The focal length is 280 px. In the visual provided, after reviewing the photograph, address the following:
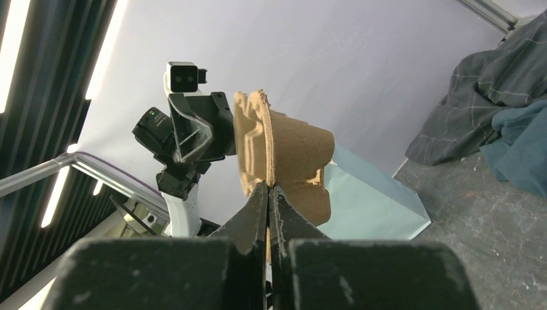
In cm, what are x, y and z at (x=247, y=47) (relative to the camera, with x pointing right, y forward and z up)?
(-7.2, 81.1, 31.6)

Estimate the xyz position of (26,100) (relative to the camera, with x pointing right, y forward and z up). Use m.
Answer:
(-1.946, 2.187, 0.439)

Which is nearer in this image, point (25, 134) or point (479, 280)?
point (479, 280)

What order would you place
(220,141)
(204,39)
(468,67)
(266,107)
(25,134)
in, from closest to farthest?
(266,107) < (220,141) < (468,67) < (204,39) < (25,134)

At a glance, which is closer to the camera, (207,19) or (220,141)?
(220,141)

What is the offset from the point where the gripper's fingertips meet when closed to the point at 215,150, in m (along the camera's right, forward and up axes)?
(-0.079, 0.246, 0.025)

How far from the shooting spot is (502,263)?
1.316 feet

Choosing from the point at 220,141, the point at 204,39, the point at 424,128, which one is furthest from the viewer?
the point at 204,39

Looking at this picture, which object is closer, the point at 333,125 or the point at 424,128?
the point at 424,128

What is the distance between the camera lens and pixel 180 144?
1.218 feet

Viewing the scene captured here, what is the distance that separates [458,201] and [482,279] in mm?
162

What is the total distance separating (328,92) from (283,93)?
0.134 meters

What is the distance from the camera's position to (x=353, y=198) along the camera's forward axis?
0.579 metres

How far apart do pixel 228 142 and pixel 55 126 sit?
273.5 cm

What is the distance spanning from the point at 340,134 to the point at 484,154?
1.308ft

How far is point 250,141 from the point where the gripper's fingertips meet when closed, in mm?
35

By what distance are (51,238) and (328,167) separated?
421.9cm

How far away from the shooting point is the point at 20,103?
2176 mm

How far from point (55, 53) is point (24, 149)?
870mm

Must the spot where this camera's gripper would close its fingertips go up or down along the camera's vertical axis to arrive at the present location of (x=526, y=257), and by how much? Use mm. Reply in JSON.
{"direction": "down", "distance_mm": 121}

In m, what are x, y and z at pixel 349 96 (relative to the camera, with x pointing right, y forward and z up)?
(0.230, 0.825, 0.176)

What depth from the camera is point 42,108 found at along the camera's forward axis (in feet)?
7.463

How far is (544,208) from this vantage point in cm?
39.0

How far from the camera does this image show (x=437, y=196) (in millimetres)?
595

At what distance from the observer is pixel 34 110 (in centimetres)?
225.6

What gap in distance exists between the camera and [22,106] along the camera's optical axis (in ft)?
7.189

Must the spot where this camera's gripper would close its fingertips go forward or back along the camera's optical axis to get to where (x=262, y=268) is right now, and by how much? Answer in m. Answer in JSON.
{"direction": "back", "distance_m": 0.103}
